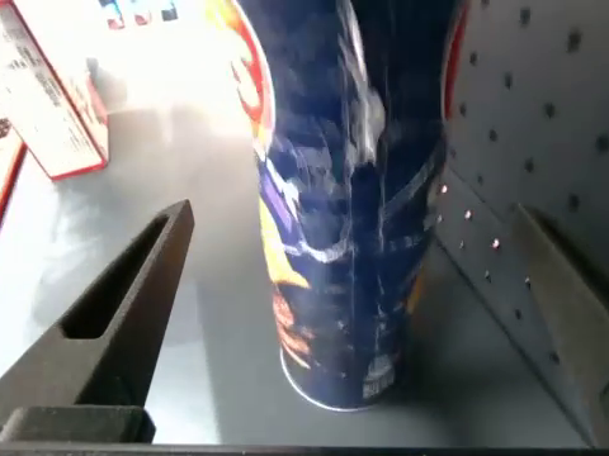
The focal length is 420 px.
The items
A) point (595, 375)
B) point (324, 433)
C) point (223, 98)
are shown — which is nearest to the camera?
point (595, 375)

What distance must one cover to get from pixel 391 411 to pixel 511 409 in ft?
0.18

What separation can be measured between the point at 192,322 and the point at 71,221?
13.5cm

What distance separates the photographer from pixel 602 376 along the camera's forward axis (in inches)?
3.11

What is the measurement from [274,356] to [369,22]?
17.5cm

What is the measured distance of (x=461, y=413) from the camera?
7.39 inches

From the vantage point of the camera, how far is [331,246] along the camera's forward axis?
0.12 metres

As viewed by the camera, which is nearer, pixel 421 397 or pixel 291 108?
pixel 291 108

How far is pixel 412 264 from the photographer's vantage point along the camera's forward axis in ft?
0.45

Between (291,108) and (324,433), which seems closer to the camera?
(291,108)

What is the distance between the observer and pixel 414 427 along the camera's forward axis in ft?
0.61

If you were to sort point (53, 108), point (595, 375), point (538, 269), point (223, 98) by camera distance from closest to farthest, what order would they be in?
point (595, 375) → point (538, 269) → point (53, 108) → point (223, 98)

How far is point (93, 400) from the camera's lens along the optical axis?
0.07 meters

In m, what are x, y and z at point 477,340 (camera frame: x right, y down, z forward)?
(0.091, 0.059, 0.212)

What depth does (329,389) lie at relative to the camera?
0.18 m

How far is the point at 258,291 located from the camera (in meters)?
0.25

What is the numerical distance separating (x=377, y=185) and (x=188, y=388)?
15.4cm

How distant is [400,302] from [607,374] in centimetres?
7.7

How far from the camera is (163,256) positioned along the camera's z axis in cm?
10.0

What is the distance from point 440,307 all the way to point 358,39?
180 millimetres

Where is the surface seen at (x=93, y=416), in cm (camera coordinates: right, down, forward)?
(-3.1, 2.7, 6.2)

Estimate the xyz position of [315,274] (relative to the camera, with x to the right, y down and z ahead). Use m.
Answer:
(0.004, 0.015, 0.135)

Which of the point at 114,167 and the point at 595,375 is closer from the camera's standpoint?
the point at 595,375
